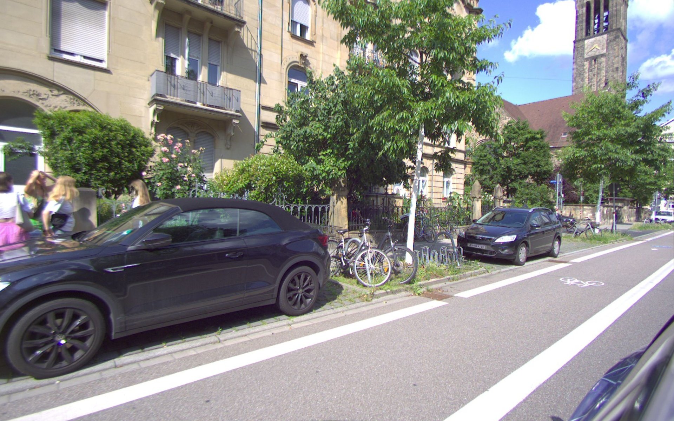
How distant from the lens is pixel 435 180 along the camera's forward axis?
24.3 metres

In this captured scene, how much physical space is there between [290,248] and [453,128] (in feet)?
12.1

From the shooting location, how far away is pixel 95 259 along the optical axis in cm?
317

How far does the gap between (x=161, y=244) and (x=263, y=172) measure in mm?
6110

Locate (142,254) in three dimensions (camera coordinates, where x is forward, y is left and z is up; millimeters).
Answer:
(3418, 1866, -457)

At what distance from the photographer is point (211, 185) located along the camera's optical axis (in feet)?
28.9

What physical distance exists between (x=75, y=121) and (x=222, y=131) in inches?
259

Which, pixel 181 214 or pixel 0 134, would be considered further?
pixel 0 134

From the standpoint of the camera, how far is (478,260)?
888 cm

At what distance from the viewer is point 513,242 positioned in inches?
360

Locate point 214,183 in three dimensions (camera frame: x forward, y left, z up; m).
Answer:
(8.69, 2.94, 0.56)

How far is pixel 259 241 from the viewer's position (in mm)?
4272

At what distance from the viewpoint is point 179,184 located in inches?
374

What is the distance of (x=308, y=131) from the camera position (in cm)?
1003

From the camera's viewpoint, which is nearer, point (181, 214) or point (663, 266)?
point (181, 214)

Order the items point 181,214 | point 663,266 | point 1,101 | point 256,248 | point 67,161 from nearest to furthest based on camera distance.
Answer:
1. point 181,214
2. point 256,248
3. point 67,161
4. point 663,266
5. point 1,101

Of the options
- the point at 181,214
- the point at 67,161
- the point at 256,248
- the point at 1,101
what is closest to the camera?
the point at 181,214

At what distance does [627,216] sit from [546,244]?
3661 cm

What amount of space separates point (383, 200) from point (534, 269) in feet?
32.0

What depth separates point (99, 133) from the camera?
830 centimetres

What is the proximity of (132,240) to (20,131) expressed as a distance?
10809 millimetres

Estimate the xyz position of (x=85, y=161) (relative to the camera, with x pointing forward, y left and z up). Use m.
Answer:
(8.29, 5.89, 1.04)

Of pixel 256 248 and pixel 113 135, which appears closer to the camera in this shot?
pixel 256 248
